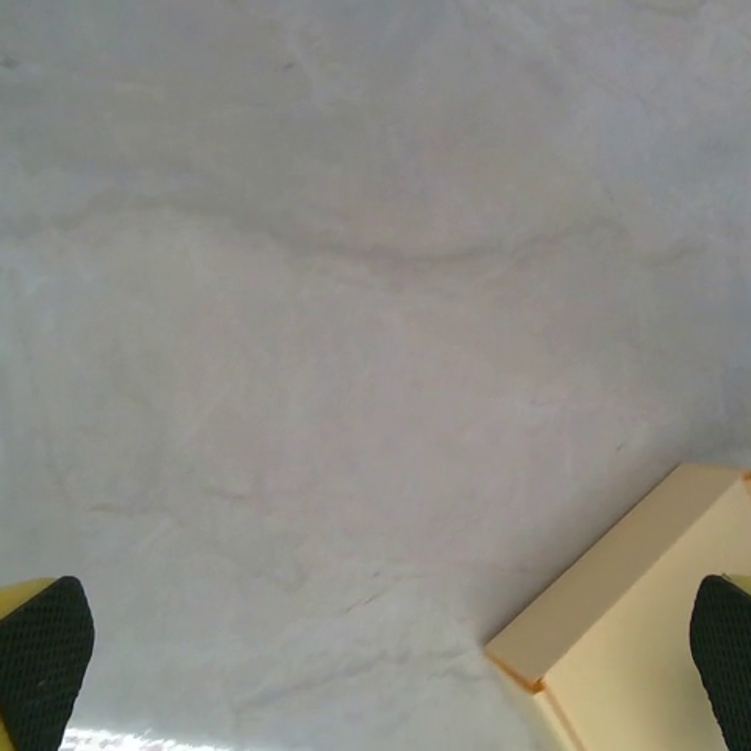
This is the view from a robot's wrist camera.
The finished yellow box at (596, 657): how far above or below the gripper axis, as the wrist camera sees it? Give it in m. 0.147 meters down
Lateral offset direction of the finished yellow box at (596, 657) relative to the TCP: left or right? Right
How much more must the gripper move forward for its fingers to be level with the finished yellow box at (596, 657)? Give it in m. Approx. 0.112 meters
